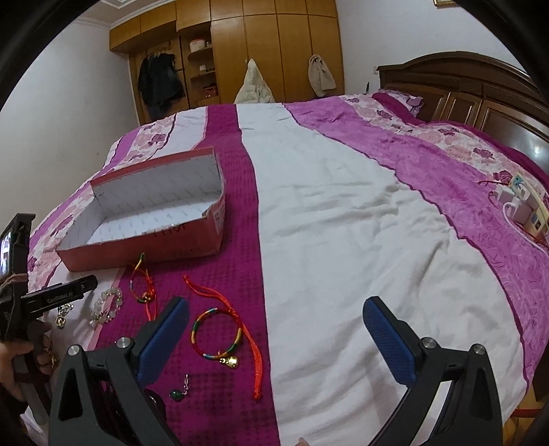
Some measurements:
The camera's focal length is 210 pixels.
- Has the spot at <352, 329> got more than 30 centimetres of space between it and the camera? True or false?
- false
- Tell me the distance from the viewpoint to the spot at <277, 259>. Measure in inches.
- 8.3 inches
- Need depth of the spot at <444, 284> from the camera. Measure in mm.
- 156 millimetres
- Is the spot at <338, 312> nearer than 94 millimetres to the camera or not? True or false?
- false
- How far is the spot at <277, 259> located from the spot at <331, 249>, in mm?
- 57 millimetres
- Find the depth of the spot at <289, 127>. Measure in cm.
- 80.9 centimetres
